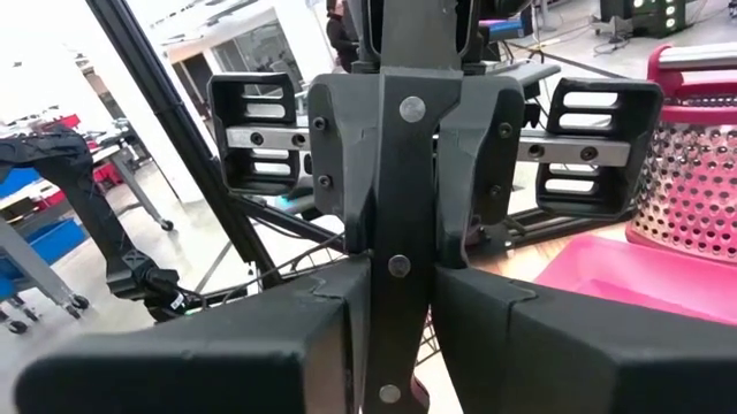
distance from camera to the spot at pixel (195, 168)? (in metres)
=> Roughly 0.575 m.
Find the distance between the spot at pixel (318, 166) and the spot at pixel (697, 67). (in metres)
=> Roughly 0.467 m in a straight line.
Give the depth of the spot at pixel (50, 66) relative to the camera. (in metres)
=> 3.987 m or so.
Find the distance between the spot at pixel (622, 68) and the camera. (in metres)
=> 3.441 m, roughly.
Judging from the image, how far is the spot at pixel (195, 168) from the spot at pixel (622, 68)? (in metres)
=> It's about 4.084 m.
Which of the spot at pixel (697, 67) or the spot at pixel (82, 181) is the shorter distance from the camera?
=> Going with the spot at pixel (697, 67).
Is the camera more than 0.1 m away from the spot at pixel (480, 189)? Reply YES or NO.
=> YES.
